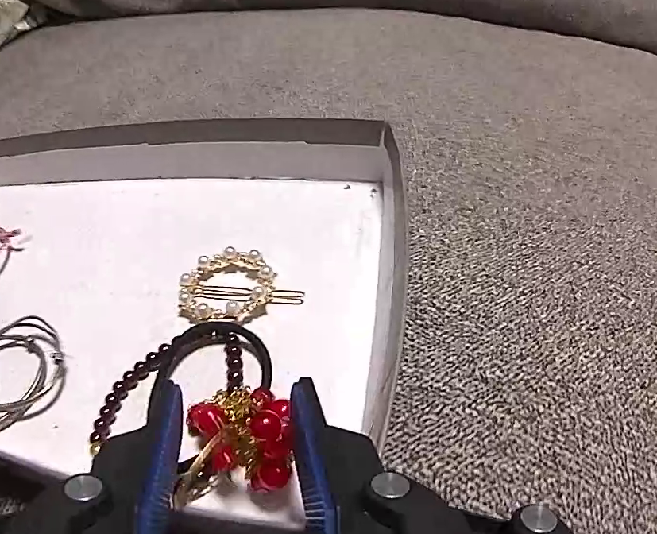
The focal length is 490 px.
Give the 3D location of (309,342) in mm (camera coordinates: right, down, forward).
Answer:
(-7, 27, 174)

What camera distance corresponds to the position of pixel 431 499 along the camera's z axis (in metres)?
0.077

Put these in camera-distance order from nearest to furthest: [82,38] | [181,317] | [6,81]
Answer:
[181,317] → [6,81] → [82,38]

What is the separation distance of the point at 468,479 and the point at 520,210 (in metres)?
0.152

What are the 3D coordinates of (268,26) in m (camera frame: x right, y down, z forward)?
(-0.065, -0.307, 0.569)

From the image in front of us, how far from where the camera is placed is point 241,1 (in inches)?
25.96

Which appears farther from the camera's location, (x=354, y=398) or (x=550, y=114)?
(x=550, y=114)

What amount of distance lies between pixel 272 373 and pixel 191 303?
0.049 metres

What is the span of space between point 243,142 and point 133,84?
0.267 meters

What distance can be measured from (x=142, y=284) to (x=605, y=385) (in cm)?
19.0

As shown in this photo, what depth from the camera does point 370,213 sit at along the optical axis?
0.749 ft

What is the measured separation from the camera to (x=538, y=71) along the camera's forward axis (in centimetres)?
43.1

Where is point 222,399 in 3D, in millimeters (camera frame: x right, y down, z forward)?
(-34, 43, 153)

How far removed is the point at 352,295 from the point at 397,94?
24.4 centimetres

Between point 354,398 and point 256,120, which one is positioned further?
point 256,120

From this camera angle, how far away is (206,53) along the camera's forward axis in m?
0.492

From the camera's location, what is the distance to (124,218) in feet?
0.776

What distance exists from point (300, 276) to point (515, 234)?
0.351 ft

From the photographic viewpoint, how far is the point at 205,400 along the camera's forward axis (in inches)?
6.07

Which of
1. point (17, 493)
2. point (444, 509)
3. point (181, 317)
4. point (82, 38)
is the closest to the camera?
point (444, 509)

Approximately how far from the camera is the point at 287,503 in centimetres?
12.8

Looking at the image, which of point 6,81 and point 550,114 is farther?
point 6,81

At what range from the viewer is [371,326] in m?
0.178
